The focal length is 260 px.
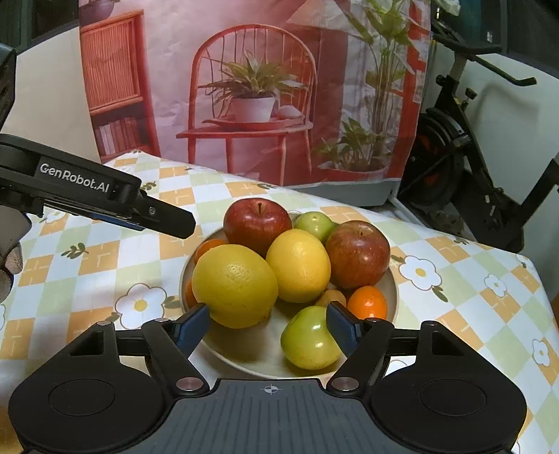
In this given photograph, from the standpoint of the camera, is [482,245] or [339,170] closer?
[482,245]

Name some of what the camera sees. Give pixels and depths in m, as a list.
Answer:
- shallow plate [392,302]: 0.207 m
- green fruit [310,339]: 0.160 m
- checked tabletop [475,280]: 0.260 m

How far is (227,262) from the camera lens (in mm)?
163

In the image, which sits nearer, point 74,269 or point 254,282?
point 254,282

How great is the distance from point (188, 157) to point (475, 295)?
0.845m

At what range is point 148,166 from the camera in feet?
1.580

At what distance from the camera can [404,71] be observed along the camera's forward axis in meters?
0.829

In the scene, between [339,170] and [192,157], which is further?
[339,170]

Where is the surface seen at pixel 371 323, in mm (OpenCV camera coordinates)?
(35, 36, 92)

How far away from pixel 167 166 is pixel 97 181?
421mm

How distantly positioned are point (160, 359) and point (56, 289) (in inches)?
10.85

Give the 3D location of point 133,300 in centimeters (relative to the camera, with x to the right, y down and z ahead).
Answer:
(-14.3, 7.1, 22.4)

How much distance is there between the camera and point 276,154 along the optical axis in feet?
2.990

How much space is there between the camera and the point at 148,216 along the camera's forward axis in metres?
0.145

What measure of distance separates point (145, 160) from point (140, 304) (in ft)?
1.304

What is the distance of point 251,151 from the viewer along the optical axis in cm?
87.5

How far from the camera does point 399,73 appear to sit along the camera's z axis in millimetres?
831

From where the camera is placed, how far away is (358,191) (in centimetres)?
113.5
